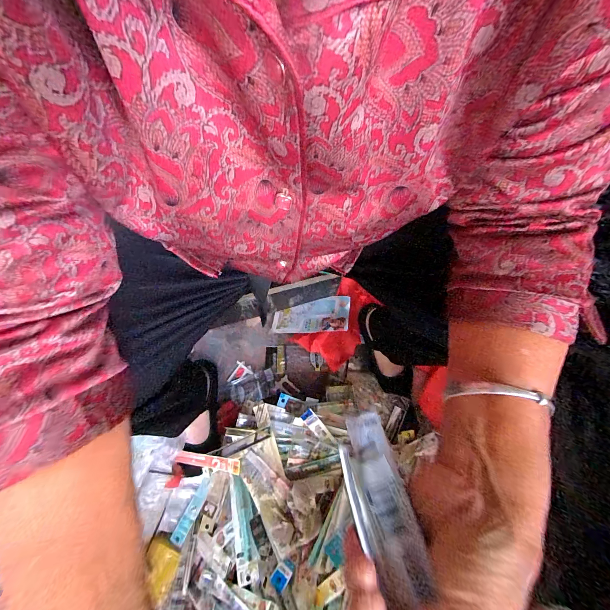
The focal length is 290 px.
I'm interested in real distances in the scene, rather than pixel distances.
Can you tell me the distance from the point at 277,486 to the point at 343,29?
587mm

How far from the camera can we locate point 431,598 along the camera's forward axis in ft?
0.462

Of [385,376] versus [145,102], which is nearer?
[145,102]

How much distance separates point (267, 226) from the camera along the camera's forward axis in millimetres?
205

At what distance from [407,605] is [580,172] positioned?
25.5 cm

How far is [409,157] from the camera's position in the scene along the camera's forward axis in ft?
0.550

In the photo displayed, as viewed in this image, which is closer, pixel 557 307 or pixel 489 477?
pixel 489 477

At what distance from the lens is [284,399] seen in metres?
0.564

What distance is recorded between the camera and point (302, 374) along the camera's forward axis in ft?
2.147

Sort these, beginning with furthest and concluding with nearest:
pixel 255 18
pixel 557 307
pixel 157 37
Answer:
pixel 557 307, pixel 157 37, pixel 255 18

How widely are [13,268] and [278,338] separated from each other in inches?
21.91

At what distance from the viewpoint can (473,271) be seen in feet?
0.698

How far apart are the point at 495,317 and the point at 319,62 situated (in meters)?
0.183

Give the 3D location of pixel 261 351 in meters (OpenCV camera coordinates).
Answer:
(-0.104, 0.109, 0.674)

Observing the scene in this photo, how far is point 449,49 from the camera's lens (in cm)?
12.6

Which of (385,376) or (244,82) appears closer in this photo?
(244,82)

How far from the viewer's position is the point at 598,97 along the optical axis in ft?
0.472

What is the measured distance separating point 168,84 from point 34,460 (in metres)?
0.188

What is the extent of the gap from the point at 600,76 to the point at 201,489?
0.709 metres

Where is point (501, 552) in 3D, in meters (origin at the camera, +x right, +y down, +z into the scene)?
(0.094, 0.118, 0.137)

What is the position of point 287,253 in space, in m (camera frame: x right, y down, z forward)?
(-0.014, -0.042, 0.230)

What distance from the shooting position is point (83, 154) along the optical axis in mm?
128

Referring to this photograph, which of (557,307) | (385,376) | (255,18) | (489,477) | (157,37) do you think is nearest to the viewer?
(255,18)
